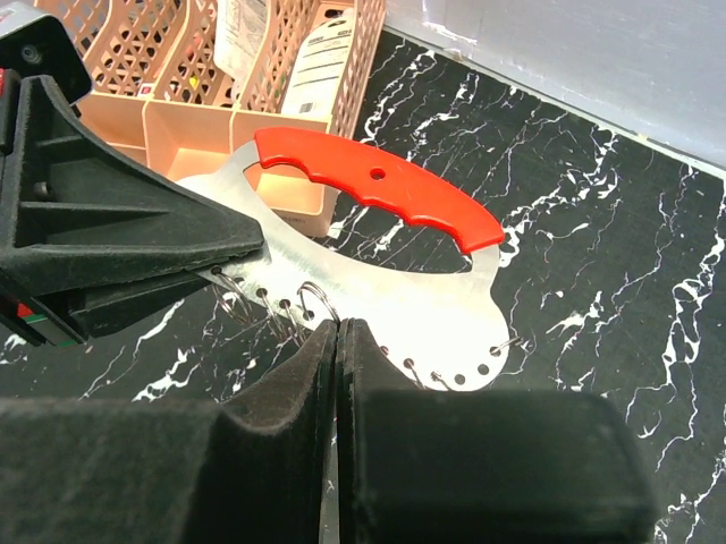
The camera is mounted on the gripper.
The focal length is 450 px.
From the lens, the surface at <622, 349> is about 36.7 cm away.
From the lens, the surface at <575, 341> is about 37.1 cm away.
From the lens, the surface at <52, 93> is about 18.0 cm away.
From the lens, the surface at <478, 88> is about 48.6 cm away.
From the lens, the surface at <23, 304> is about 15.4 cm away.
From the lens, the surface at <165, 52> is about 51.6 cm away.
